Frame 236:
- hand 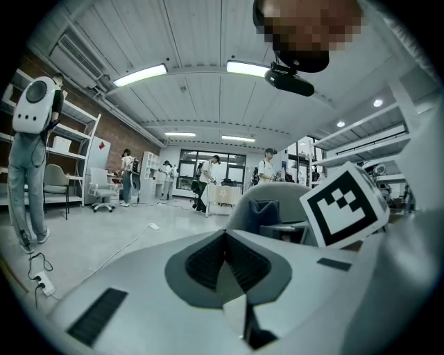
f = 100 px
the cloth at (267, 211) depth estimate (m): 0.19
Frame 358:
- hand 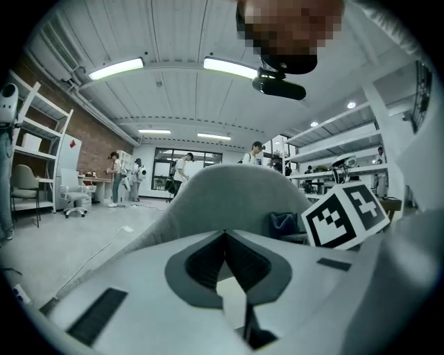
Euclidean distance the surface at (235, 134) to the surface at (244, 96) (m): 1.94
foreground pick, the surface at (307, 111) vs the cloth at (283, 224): cloth at (283, 224)
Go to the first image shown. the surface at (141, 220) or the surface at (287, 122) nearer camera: surface at (141, 220)
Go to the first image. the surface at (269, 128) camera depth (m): 3.31
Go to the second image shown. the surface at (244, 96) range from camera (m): 2.11
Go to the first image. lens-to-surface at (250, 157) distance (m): 5.20
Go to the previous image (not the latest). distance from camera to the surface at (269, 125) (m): 3.09
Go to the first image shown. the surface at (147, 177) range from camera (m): 4.13
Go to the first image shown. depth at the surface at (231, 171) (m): 5.17
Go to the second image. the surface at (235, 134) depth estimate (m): 4.04
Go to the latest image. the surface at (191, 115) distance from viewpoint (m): 2.97
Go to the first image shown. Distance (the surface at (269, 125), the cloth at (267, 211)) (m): 3.74
